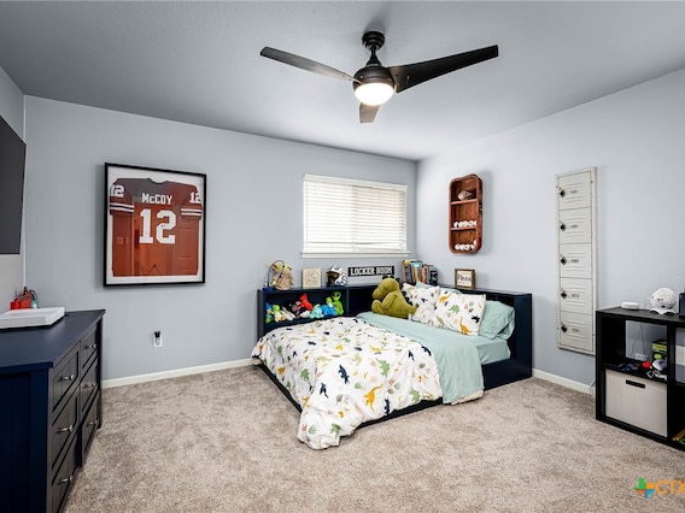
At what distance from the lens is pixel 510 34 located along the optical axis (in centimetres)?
216

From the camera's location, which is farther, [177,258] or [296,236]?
[296,236]

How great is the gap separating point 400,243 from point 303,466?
3.49 m

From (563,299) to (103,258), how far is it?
4316mm

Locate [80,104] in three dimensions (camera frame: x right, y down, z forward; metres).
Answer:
(-2.35, -1.37, 3.27)

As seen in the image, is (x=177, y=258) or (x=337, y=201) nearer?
(x=177, y=258)

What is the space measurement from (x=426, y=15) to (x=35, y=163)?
11.1ft

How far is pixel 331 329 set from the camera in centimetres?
355

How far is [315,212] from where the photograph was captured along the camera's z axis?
4.44m

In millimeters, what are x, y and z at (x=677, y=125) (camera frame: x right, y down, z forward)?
(2493, -974, 2606)

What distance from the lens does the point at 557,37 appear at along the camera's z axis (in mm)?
2193

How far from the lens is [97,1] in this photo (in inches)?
76.4

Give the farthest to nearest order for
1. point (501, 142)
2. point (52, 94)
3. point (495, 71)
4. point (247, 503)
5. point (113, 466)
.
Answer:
point (501, 142) → point (52, 94) → point (495, 71) → point (113, 466) → point (247, 503)

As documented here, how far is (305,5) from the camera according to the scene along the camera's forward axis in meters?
1.93

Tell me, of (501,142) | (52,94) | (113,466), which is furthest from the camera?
(501,142)

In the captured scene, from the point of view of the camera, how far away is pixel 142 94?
10.00ft

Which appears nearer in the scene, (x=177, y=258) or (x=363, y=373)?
(x=363, y=373)

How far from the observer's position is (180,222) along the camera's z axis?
143 inches

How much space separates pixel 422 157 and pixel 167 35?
11.5ft

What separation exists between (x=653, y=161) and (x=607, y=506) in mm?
2484

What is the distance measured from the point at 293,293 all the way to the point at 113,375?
1874mm

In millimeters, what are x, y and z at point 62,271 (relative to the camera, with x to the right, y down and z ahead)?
(-2477, 133, 3230)

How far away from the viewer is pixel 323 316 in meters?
4.19
